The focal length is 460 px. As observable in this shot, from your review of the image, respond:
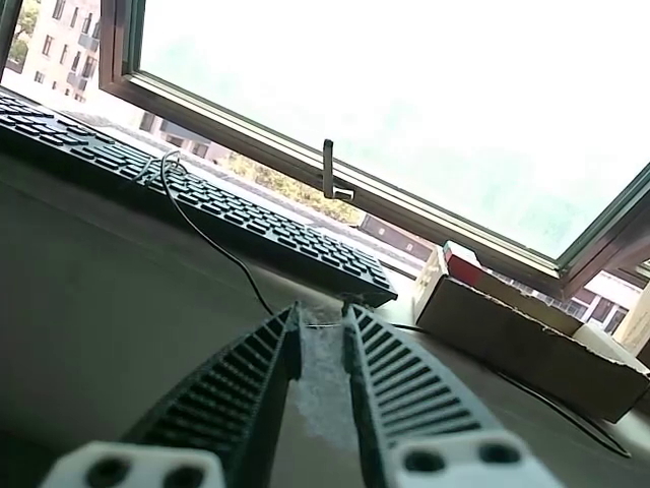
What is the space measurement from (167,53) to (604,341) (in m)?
0.71

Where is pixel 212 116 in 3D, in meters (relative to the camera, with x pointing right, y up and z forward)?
(-0.182, 0.205, 0.741)

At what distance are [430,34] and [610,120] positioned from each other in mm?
278

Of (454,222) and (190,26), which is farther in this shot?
(454,222)

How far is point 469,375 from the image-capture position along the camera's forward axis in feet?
1.23

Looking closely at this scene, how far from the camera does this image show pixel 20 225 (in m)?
0.40

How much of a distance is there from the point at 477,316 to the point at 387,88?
422mm

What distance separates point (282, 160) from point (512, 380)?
1.653 ft

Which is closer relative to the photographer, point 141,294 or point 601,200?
point 141,294

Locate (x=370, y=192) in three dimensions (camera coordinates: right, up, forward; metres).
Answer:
(0.074, 0.084, 0.752)

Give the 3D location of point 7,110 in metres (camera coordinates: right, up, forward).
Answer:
(-0.260, 0.109, 0.374)

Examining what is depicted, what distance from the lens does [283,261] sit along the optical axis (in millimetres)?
379

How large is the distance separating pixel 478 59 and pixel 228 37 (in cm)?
36.1

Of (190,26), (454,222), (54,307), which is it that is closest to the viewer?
(54,307)

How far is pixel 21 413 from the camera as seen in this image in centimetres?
45.6

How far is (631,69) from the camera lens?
0.59 metres

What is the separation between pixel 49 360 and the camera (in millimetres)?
436

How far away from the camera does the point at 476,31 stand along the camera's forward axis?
60.4 cm

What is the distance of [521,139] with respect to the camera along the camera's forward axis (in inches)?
26.81

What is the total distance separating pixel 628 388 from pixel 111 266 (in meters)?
0.44

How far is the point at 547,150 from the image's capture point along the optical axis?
68.2 cm

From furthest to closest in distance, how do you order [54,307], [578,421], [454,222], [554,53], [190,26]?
[454,222]
[190,26]
[554,53]
[54,307]
[578,421]

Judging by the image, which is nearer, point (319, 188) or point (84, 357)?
point (84, 357)
